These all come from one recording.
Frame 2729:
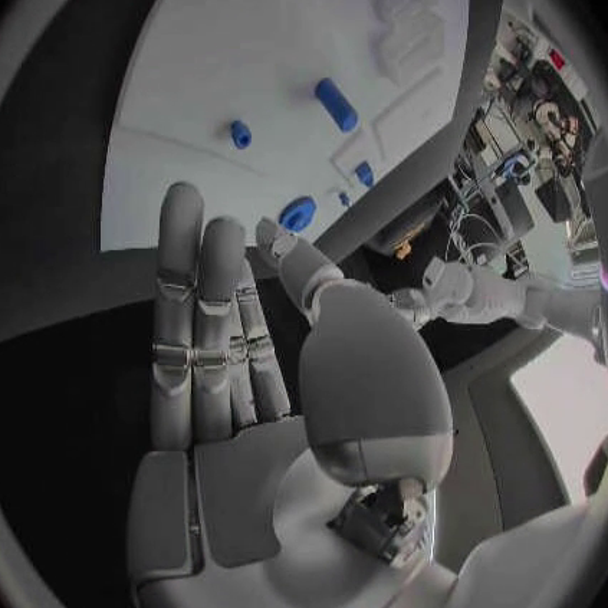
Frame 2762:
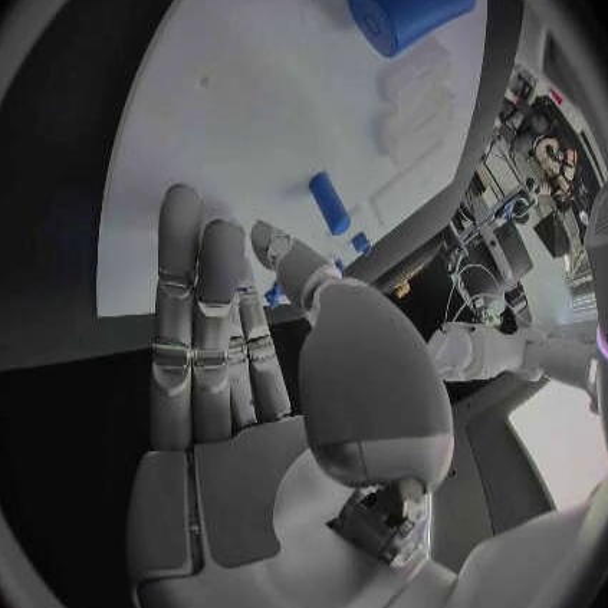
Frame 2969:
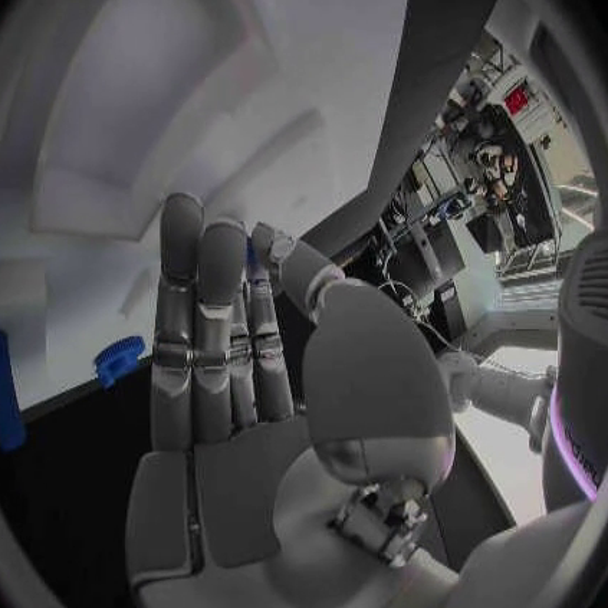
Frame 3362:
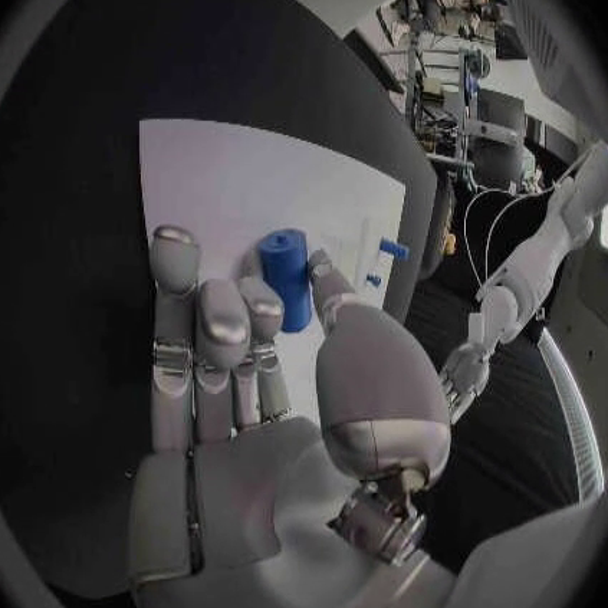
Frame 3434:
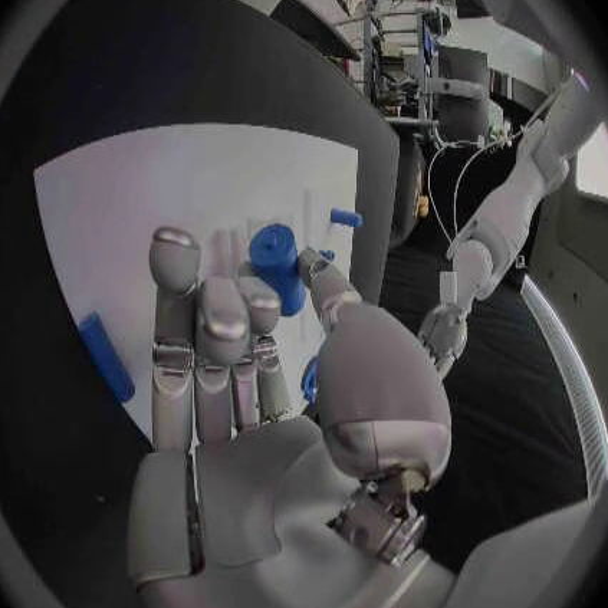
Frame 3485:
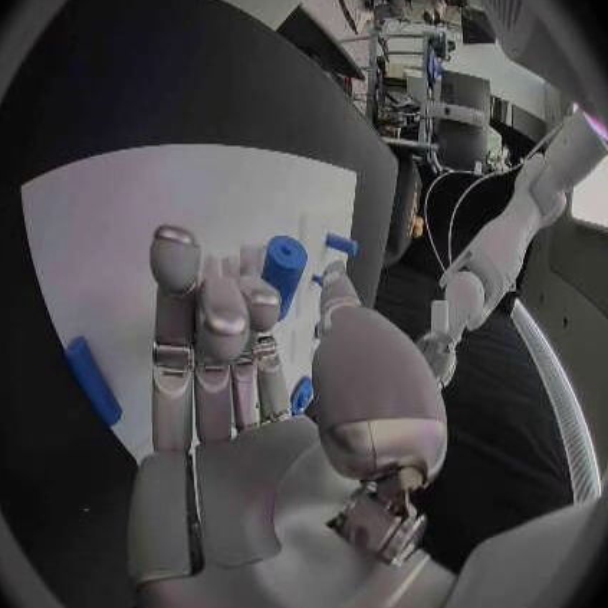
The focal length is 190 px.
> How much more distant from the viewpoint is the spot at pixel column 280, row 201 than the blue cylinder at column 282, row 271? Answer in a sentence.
Taking the blue cylinder at column 282, row 271 as the reference, the spot at pixel column 280, row 201 is farther away by 2.4 centimetres.
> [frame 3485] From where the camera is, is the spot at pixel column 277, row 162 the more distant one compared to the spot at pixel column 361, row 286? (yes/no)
No
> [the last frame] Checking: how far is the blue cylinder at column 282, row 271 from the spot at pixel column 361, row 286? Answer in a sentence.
Between the blue cylinder at column 282, row 271 and the spot at pixel column 361, row 286, the distance is 40.3 centimetres.
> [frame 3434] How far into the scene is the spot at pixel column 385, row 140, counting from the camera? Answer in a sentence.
The depth of the spot at pixel column 385, row 140 is 41.3 centimetres.
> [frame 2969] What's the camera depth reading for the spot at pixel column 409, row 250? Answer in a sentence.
The distance from the camera to the spot at pixel column 409, row 250 is 116.4 centimetres.
